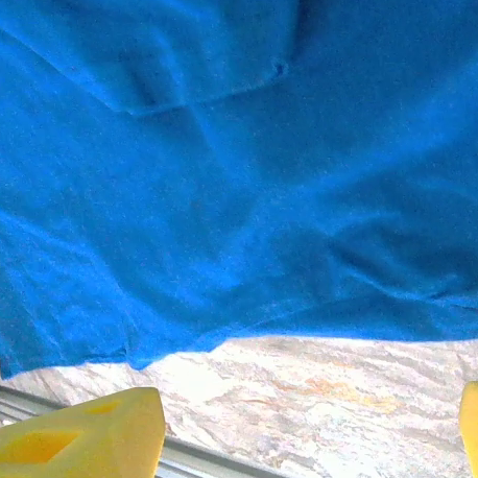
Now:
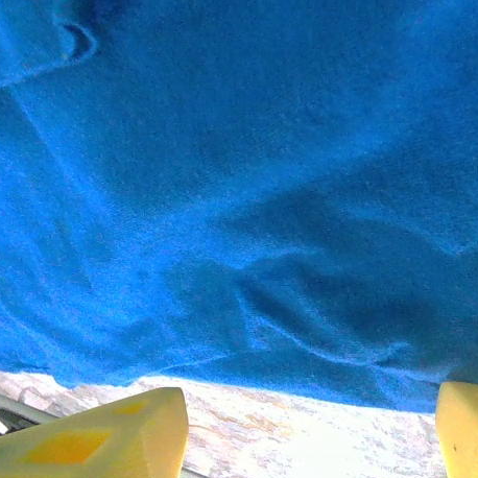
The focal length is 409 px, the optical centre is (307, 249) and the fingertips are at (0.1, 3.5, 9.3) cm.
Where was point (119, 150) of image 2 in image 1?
[272, 143]
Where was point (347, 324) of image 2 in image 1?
[413, 265]
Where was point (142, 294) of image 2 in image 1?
[249, 260]
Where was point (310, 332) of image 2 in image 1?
[385, 275]
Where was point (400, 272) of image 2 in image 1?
[451, 225]
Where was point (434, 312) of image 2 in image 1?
[475, 254]
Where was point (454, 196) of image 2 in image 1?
out of view
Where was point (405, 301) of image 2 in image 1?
[454, 245]
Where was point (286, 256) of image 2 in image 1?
[371, 219]
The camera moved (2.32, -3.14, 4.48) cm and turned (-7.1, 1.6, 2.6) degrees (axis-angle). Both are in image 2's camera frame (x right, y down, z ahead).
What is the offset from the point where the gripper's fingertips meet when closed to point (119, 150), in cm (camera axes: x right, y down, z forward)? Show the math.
Same point in image 1: (272, 143)
Lens distortion: small
Corrected for the turn = (272, 143) rotated by (7.1, -1.6, -2.6) degrees = (253, 88)
Disparity in x = 253 - 119 = 134 px
Pixels from centre = 253 - 307 = -54 px
Depth = (focal length * move right - pixels from centre * move ahead) / disparity = (409 * 2.32 - (-54) * 4.48) / 134 = (948.88 - (-241.92)) / 134 = 1190.8 / 134 = 8.9 cm
Right of the camera = (x - centre x) * depth / focal length = (119 - 307) * 8.9 / 409 = -4.1 cm
Down from the camera = (y - centre y) * depth / focal length = (150 - 249) * 8.9 / 409 = -2.2 cm
Offset = (right, down, depth) - fingertips = (-4.1, -2.2, 8.9) - (0.1, 3.5, 9.3) = (-4.2, -5.7, -0.4) cm
Between the fingers? no
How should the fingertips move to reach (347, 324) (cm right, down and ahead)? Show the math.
Same point in image 1: (413, 265)
Lens distortion: small
Corrected for the turn = (413, 265) rotated by (7.1, -1.6, -2.6) degrees = (401, 210)
Disparity in y = 210 - 324 = -114 px
Pixels from centre = 210 - 249 = -39 px
Depth = (focal length * move down - pixels from centre * move ahead) / disparity = (409 * (-3.14) - (-39) * 4.48) / (-114) = (-1284.26 - (-174.72)) / (-114) = -1109.54 / (-114) = 9.7 cm
Right of the camera = (x - centre x) * depth / focal length = (347 - 307) * 9.7 / 409 = 0.9 cm
Down from the camera = (y - centre y) * depth / focal length = (324 - 249) * 9.7 / 409 = 1.8 cm
Offset = (right, down, depth) - fingertips = (0.9, 1.8, 9.7) - (0.1, 3.5, 9.3) = (0.8, -1.7, 0.4) cm
Between the fingers? maybe
